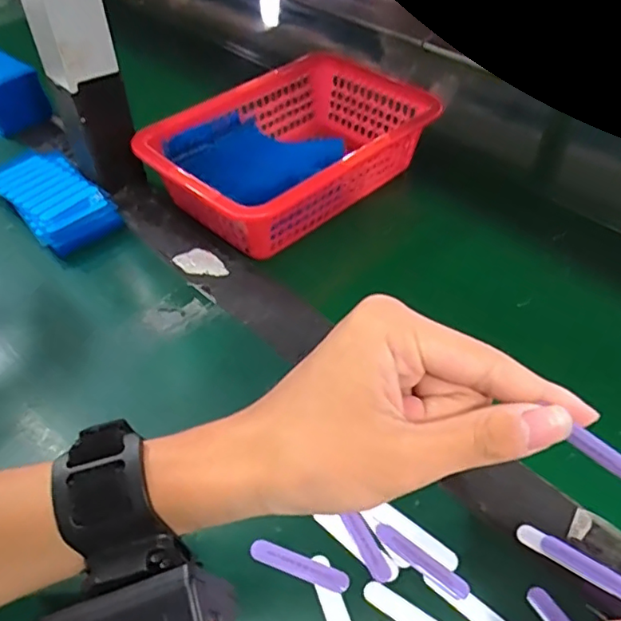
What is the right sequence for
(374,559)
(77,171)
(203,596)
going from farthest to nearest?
(77,171) → (374,559) → (203,596)

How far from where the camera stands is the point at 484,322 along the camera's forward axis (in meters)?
0.407

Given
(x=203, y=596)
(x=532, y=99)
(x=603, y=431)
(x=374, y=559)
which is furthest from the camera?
(x=532, y=99)

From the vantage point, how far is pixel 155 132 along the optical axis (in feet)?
1.526

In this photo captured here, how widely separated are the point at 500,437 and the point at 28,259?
372 millimetres

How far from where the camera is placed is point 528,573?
0.925 feet

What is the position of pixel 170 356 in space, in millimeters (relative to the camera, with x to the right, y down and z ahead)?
(-91, 30, 378)

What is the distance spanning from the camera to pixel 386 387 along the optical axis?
217 millimetres

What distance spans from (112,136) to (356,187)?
198mm

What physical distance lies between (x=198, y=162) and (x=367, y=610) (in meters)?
0.330

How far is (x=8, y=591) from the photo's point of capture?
23.5cm

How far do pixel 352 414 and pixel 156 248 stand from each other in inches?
11.36

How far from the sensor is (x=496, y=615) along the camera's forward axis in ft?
0.889

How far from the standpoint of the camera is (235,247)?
1.462ft

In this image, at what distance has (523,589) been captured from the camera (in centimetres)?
27.7

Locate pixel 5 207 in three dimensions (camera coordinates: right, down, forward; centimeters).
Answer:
(-25.3, -8.6, 48.0)

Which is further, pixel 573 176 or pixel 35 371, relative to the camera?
pixel 573 176

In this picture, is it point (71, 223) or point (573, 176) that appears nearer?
point (71, 223)

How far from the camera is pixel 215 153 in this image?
1.517ft

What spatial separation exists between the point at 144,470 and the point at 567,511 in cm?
21.9

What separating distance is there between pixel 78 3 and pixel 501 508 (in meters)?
0.404

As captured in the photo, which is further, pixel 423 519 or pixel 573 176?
pixel 573 176

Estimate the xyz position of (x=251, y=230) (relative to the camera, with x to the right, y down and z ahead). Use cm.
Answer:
(-4.3, -5.9, 42.4)
